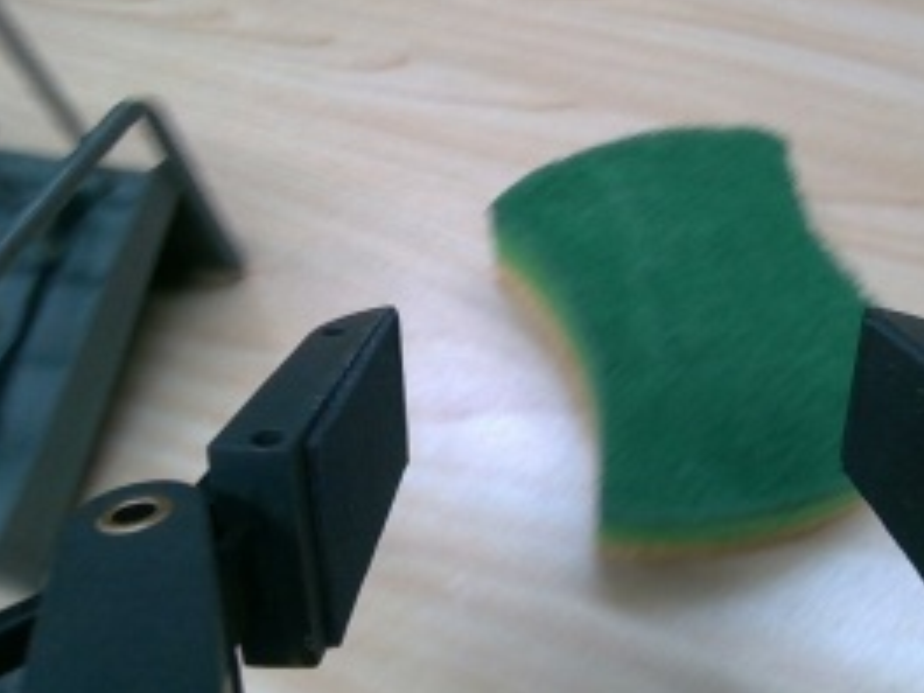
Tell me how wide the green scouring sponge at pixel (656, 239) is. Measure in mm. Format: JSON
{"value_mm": 61}
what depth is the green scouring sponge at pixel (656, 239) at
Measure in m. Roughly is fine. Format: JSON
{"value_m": 0.17}
